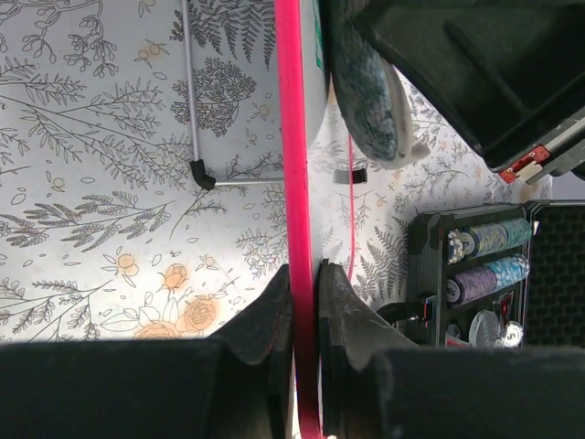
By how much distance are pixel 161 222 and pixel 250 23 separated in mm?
176

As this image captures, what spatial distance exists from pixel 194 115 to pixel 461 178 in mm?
375

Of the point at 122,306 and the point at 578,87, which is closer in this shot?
the point at 578,87

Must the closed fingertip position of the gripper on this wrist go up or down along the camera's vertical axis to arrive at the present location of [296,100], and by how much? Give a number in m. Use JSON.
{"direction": "up", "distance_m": 0.052}

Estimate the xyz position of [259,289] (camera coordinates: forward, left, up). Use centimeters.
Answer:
(35.4, 2.9, -6.3)

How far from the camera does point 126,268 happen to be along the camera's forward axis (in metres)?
0.29

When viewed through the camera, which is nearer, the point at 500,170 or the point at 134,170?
the point at 500,170

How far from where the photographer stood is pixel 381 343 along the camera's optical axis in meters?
0.07

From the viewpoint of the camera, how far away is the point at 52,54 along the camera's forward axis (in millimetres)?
251

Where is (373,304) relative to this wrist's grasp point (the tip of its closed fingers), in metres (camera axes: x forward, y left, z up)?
(0.296, -0.085, -0.077)

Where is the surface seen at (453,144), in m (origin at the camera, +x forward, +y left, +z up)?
(0.504, -0.213, 0.099)

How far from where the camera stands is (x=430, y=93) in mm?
159

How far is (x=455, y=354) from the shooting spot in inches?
1.25

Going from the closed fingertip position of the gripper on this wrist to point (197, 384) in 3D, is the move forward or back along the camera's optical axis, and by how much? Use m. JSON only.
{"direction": "back", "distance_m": 0.113}

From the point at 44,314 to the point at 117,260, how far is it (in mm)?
54

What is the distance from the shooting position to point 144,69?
0.28 meters

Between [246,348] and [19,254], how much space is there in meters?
0.24

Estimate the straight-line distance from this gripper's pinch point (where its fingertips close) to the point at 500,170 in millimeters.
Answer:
89

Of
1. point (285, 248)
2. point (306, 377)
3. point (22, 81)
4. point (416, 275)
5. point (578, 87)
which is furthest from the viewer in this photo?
point (416, 275)

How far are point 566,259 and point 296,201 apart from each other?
1.984 feet

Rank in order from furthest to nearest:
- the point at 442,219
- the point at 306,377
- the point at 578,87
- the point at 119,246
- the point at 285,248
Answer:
the point at 442,219, the point at 285,248, the point at 119,246, the point at 578,87, the point at 306,377

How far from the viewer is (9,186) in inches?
9.68

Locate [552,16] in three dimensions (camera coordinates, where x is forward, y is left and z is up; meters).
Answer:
(0.134, -0.093, 0.073)

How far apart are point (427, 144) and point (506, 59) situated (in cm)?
33.5

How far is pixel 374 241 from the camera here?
43.4cm

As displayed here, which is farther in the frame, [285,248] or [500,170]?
[285,248]

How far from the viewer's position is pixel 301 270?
11.0 centimetres
